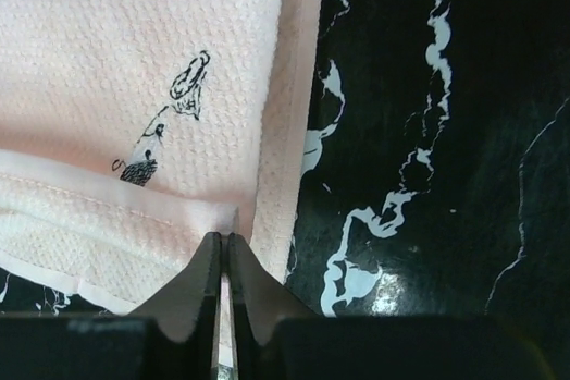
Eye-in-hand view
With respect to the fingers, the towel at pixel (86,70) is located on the left.
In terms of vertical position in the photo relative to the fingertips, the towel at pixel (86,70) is further up.
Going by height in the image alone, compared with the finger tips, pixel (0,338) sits lower.
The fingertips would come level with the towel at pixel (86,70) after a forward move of 9.3 cm.
